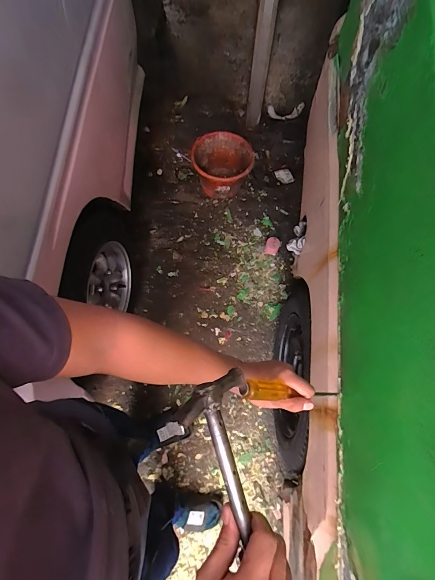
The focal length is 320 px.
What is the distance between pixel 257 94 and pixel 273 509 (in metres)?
1.75

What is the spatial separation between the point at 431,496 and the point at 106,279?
3.294 feet

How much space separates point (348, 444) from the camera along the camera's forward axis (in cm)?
50.8

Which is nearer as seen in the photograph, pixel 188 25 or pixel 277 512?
pixel 277 512

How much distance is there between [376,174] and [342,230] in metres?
0.14

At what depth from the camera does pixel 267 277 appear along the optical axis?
1.42 meters

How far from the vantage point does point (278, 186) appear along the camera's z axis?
1.56m

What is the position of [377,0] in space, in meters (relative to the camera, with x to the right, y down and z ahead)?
(0.262, -0.475, 0.529)

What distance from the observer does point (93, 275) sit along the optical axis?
3.327 feet

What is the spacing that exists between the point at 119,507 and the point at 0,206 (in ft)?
1.85

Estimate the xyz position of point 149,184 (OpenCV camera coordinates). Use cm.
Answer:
(-32.7, -50.3, 153.8)

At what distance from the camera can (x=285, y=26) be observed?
4.160 ft

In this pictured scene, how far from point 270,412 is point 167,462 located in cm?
42.5

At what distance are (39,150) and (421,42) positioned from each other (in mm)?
663

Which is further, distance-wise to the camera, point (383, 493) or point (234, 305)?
point (234, 305)

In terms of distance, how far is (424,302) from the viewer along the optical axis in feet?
1.16

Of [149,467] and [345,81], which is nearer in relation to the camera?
[345,81]

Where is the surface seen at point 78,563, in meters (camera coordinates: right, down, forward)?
(-0.115, 0.226, 0.266)

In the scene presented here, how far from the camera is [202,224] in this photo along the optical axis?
1479 mm

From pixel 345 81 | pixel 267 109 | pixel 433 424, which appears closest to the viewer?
pixel 433 424

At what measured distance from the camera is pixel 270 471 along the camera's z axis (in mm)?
1182

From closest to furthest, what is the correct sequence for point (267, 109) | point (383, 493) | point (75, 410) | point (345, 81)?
point (383, 493)
point (75, 410)
point (345, 81)
point (267, 109)

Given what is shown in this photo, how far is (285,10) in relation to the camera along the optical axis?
1.21 m
